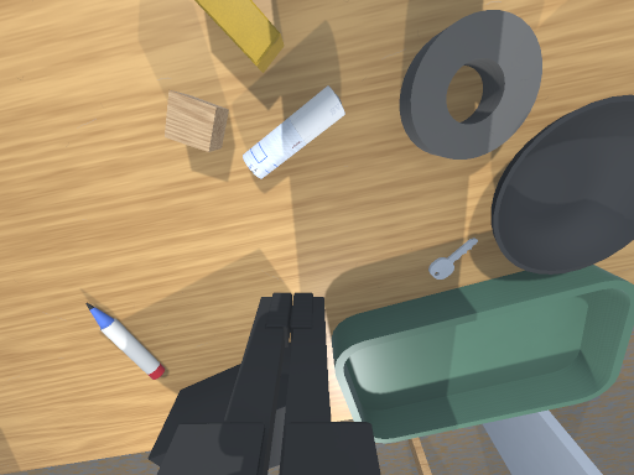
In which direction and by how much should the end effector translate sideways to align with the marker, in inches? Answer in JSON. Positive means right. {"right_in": -5.9}
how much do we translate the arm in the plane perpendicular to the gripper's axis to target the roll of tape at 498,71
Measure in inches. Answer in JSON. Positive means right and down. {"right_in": 4.4, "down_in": -4.2}
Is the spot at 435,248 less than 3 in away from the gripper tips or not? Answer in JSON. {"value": false}
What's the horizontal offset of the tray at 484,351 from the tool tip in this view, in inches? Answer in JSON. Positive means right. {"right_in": 6.9}
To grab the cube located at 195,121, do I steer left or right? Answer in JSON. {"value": "left"}
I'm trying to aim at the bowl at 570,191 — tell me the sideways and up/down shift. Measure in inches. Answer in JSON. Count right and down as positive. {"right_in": 7.6, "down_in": -1.4}
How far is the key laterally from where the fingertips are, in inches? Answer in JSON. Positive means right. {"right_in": 4.6}
